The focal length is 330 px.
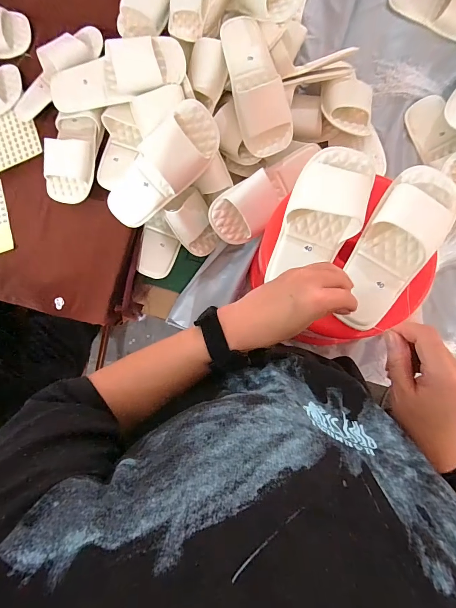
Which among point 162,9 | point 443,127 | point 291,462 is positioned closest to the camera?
point 291,462

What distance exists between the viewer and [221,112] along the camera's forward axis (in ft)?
2.036

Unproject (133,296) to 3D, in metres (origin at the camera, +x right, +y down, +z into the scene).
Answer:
(-0.217, -0.018, 0.750)

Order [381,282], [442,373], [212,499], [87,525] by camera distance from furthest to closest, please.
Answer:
[381,282] → [442,373] → [212,499] → [87,525]

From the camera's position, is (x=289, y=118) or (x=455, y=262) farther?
(x=455, y=262)

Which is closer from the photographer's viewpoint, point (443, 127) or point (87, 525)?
point (87, 525)

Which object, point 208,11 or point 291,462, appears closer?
point 291,462

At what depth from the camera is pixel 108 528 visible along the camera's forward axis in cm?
15.7

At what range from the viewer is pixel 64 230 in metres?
0.662

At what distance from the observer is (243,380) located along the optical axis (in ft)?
1.107

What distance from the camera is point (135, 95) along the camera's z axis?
590 millimetres

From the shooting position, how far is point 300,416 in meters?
0.245

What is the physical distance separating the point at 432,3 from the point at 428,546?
1.027m

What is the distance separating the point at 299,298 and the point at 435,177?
1.004ft

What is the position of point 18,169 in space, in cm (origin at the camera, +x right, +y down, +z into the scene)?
(-44.4, -28.4, 69.0)

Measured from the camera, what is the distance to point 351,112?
0.668 meters

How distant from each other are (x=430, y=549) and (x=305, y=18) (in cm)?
97.5

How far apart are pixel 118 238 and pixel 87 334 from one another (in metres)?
0.420

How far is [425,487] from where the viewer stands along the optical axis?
0.735ft

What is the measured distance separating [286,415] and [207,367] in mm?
113

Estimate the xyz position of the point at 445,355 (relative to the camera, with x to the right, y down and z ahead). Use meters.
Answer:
(0.189, 0.044, 0.282)

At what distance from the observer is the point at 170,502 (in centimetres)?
17.1

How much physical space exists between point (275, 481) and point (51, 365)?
89.6cm
